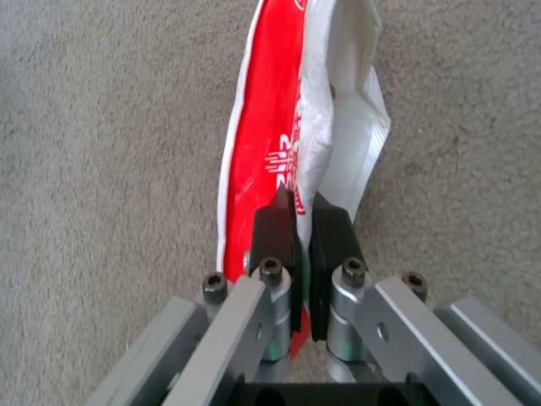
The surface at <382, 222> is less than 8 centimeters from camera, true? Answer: No.
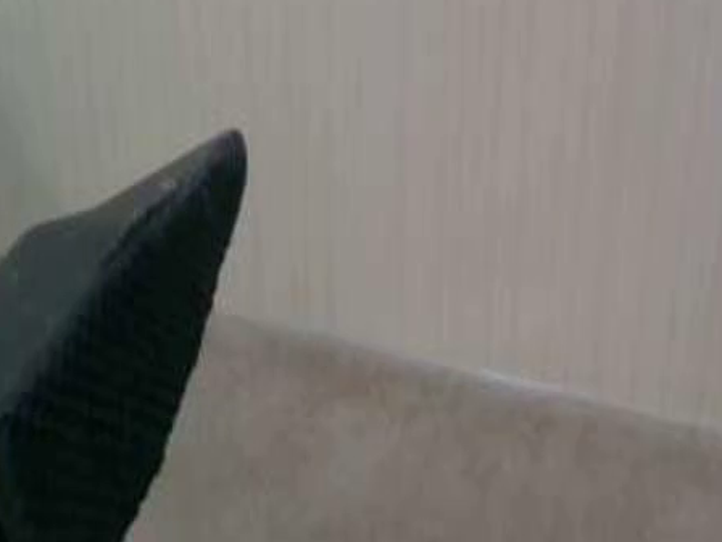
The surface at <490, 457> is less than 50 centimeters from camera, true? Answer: No.
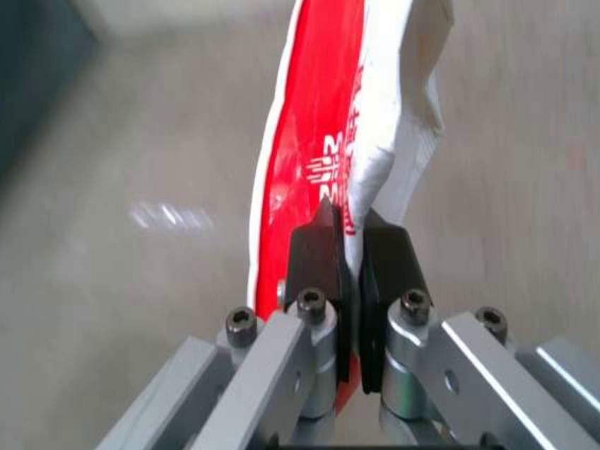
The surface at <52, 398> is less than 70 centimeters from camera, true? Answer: Yes.
